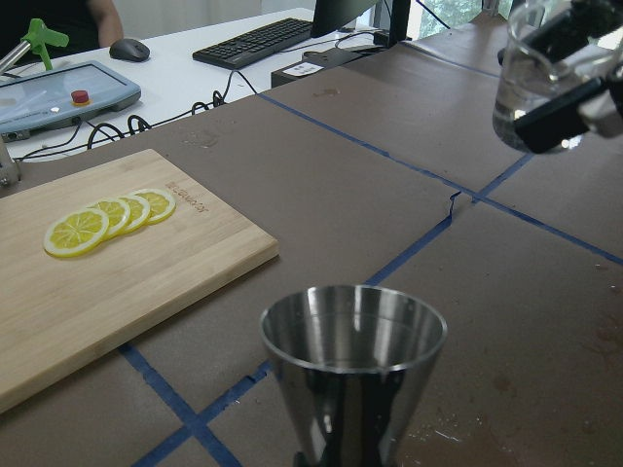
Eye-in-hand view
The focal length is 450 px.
Prompt: Does the surface at (276, 249) or the surface at (368, 32) sit farther from the camera?
Response: The surface at (368, 32) is further.

Prompt: Which one is less deep in the scene, the surface at (244, 31) or the surface at (82, 450)?
Response: The nearer one is the surface at (82, 450).

Prompt: Estimate depth: the surface at (6, 273).
Response: Approximately 37.6 cm.

Prompt: Is it the surface at (529, 358) or the surface at (545, 89) that's farther from the camera?
Response: It's the surface at (529, 358).

Prompt: How far do you reckon the surface at (368, 32) is from the surface at (6, 273)?
Response: Roughly 124.8 cm.

